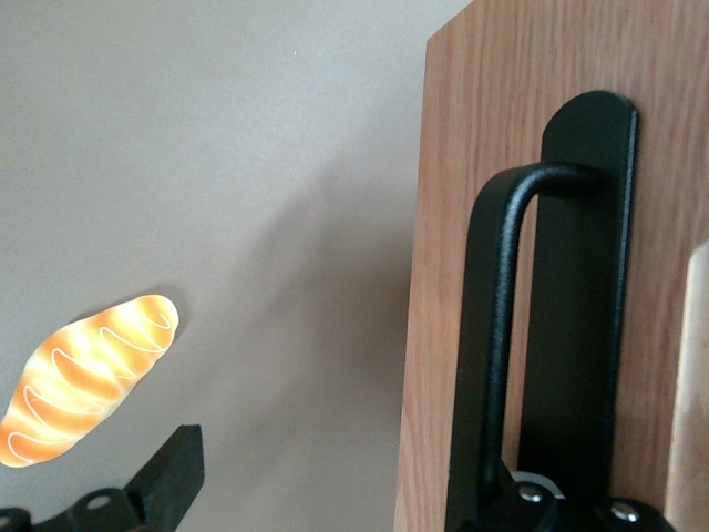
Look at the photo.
Could you tell me how far to the left or right the thin black U-shaped handle at 582,180 is from the fingers, in cm?

right 6.8 cm

Do you need to move left to be aligned with the orange toy croissant at 82,371? Write 1 for yes and 0 for no.

1

Going 20 cm along the direction the fingers point: short of the orange toy croissant at 82,371 still? Write 1 for yes and 0 for no.

0

In the wrist cam, what up/down offset separates the end effector's pointing axis from the thin black U-shaped handle at 582,180, in cm?

up 8.4 cm

